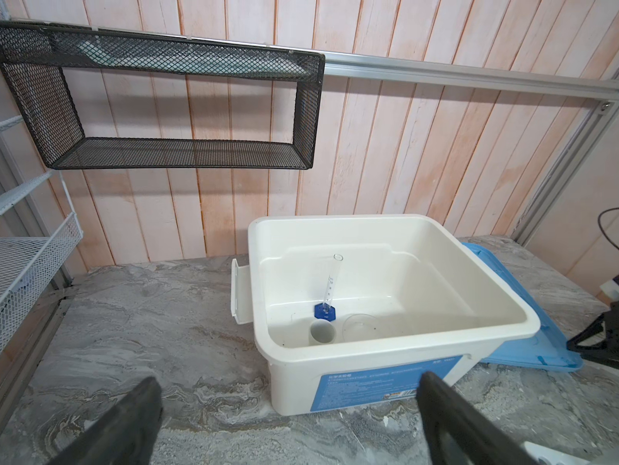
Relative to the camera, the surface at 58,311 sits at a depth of 0.422 m.
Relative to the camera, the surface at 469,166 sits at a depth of 0.680 m.
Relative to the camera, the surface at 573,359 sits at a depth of 0.489 m.
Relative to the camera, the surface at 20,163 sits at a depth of 0.384 m.
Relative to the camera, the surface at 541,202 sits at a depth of 0.788 m.
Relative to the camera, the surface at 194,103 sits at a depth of 0.431 m.
